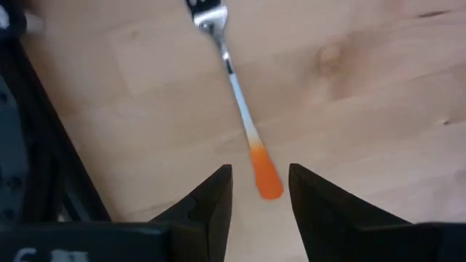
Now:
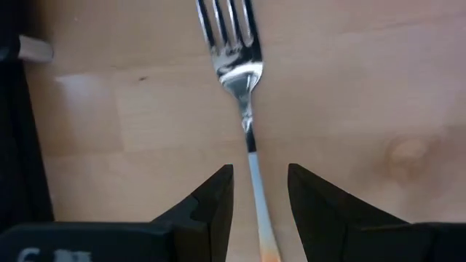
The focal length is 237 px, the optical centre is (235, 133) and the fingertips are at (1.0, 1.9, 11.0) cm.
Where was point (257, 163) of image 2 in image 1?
[237, 80]
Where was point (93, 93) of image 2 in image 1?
[91, 53]
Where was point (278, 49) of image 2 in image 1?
out of view
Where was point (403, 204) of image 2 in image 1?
[330, 91]
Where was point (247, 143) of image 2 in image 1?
[227, 69]
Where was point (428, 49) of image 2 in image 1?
out of view
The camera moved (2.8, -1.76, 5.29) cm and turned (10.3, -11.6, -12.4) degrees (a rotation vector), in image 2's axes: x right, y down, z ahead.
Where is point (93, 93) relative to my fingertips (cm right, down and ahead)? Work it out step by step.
In image 1: (91, 53)
Lens distortion: small
Without the rotation = (91, 53) rotated by (-10.3, 11.6, 12.4) degrees = (168, 83)
Parallax in x = 168 - 93 = 75 px
Pixels from centre = 168 - 235 = -67 px
Depth = (focal length * move right - pixels from centre * move ahead) / parallax = (237 * 2.8 - (-67) * 5.29) / 75 = (663.6 - (-354.43)) / 75 = 1018.03 / 75 = 13.6 cm
Right of the camera = (x - centre x) * depth / focal length = (93 - 235) * 13.6 / 237 = -8.1 cm
Down from the camera = (y - centre y) * depth / focal length = (93 - 133) * 13.6 / 237 = -2.3 cm
From the fingertips = (right, down, depth) - fingertips = (-8.1, -2.3, 13.6) - (1.0, 1.9, 11.0) = (-9.1, -4.2, 2.6) cm
If I closed now, would that point be between the fingertips? no
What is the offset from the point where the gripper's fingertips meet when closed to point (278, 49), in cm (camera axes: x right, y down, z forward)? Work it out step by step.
In image 1: out of view, so can't triangulate
Depth ≈ 11.4 cm
Right of the camera = (x - centre x) * depth / focal length = (278 - 235) * 11.4 / 237 = 2.1 cm
Down from the camera = (y - centre y) * depth / focal length = (49 - 133) * 11.4 / 237 = -4.0 cm
From the fingertips = (right, down, depth) - fingertips = (2.1, -4.0, 11.4) - (1.0, 1.9, 11.0) = (1.1, -5.9, 0.4) cm
If I closed now, would that point be between the fingertips? no
